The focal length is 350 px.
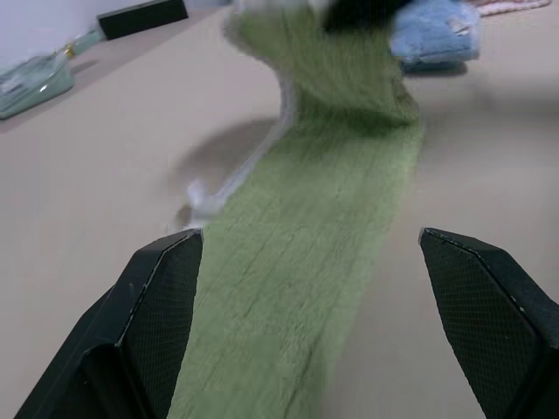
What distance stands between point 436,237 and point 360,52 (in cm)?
16.0

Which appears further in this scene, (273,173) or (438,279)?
(273,173)

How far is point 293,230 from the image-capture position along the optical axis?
7.76 inches

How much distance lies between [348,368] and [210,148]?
0.671 ft

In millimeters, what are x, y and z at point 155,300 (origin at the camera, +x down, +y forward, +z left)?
(18, 68, 24)

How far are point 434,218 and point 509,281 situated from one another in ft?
0.421

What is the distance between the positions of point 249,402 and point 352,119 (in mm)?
214

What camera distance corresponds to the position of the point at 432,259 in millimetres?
95

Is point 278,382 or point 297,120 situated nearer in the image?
point 278,382

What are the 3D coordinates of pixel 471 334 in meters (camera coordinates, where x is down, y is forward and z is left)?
(0.028, 0.076, -0.043)

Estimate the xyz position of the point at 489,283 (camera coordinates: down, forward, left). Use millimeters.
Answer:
(15, 69, -42)

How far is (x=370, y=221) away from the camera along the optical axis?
194mm

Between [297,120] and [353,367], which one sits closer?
[353,367]

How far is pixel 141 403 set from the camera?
6.1 cm

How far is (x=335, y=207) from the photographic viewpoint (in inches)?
8.16

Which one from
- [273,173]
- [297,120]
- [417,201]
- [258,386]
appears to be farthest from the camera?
[297,120]

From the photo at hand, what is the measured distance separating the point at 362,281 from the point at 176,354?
0.107 meters

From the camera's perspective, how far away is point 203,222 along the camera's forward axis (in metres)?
0.216

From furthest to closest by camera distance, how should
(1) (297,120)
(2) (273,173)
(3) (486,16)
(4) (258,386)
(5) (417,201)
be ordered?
(3) (486,16), (1) (297,120), (2) (273,173), (5) (417,201), (4) (258,386)

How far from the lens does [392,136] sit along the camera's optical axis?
0.253 m

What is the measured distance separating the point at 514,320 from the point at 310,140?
21.8cm

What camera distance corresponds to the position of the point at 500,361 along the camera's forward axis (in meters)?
0.066

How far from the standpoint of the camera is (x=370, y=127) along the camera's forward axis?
26.5 cm
